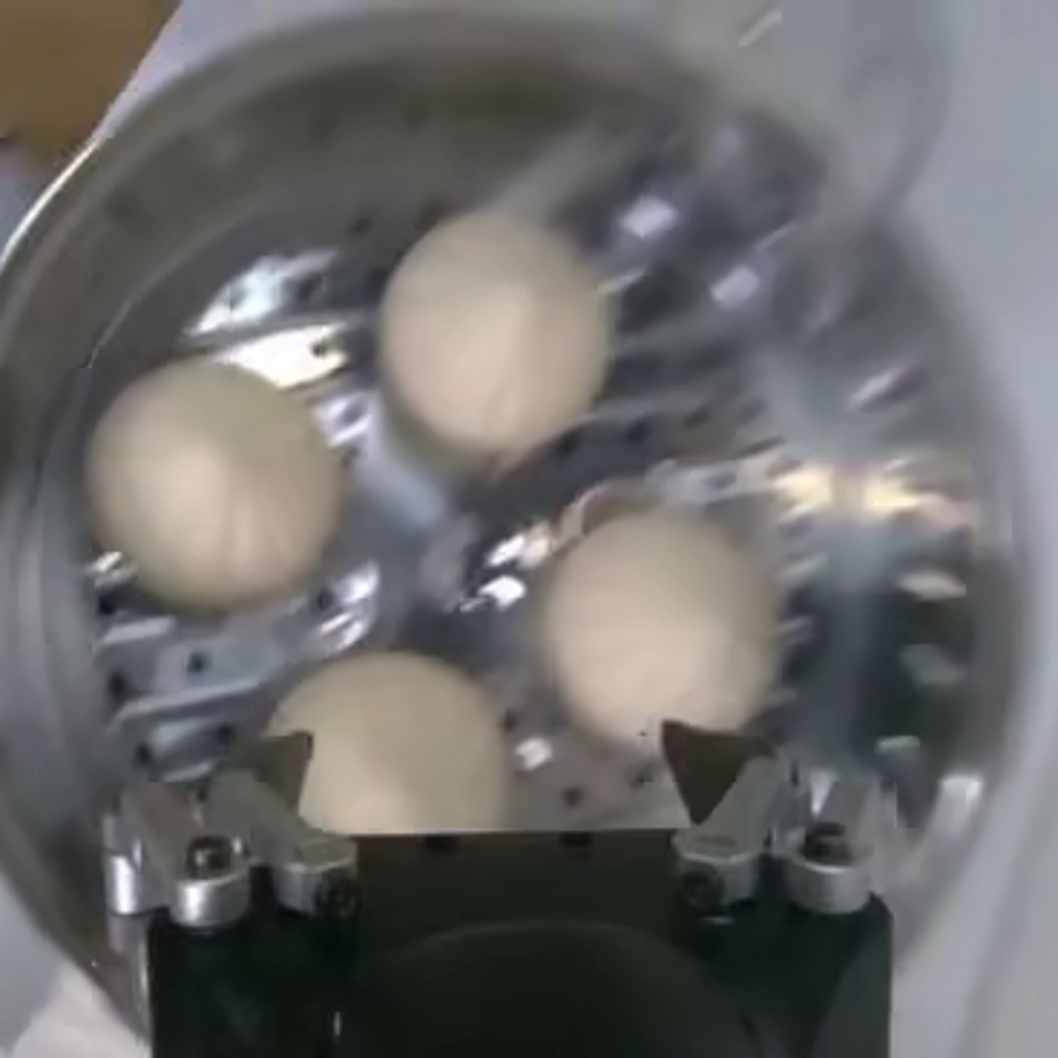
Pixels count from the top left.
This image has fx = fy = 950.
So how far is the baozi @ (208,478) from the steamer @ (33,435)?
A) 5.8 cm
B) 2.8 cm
A) 5.8 cm

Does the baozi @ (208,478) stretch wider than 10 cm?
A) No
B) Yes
A) No

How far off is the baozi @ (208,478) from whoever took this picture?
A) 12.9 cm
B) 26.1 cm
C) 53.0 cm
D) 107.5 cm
B) 26.1 cm

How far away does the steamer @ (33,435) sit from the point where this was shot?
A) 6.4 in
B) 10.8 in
B) 10.8 in

